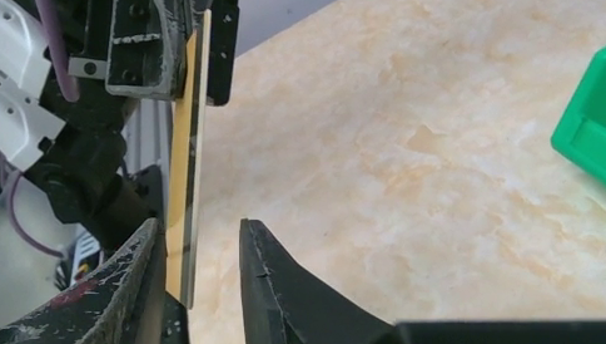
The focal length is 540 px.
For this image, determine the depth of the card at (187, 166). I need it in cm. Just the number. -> 16.9
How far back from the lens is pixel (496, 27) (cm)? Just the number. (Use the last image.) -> 54.7
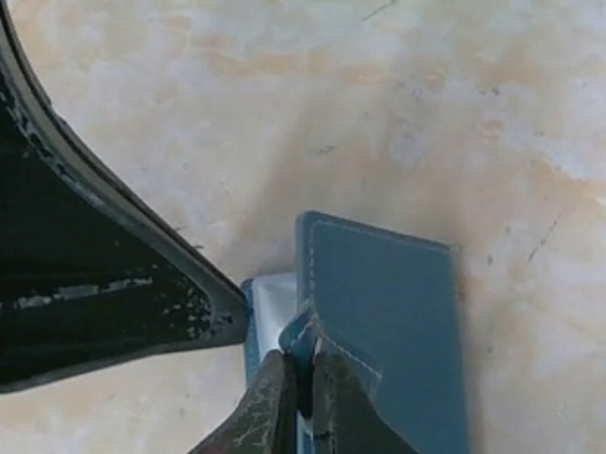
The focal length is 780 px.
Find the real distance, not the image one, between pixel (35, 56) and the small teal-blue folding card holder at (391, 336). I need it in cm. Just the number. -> 20.7
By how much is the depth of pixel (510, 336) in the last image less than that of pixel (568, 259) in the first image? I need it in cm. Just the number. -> 10.4
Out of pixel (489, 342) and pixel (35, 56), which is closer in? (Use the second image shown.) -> pixel (489, 342)
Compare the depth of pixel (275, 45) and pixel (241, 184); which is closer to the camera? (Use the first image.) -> pixel (241, 184)
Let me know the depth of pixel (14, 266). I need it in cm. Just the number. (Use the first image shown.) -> 61.3
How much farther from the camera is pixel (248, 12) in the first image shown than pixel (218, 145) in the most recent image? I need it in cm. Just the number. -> 45.4
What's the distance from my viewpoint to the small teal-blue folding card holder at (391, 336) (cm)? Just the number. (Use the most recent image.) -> 24.1
